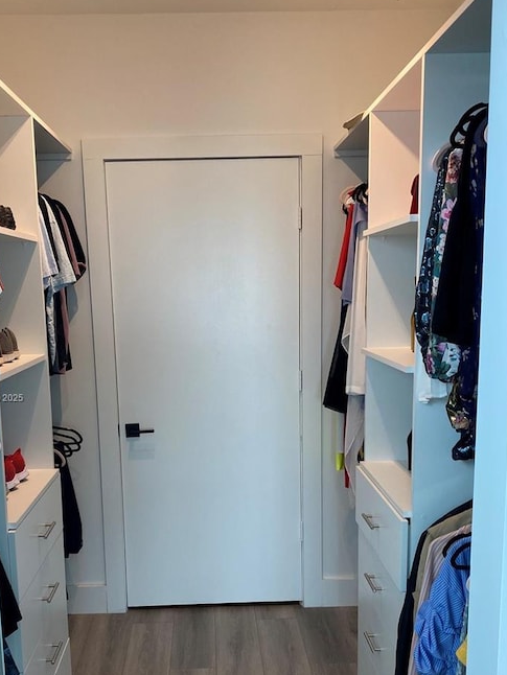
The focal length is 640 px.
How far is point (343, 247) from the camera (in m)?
2.758
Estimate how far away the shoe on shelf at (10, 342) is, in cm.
223.6
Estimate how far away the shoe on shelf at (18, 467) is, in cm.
220.1
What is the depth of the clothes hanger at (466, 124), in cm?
160.6
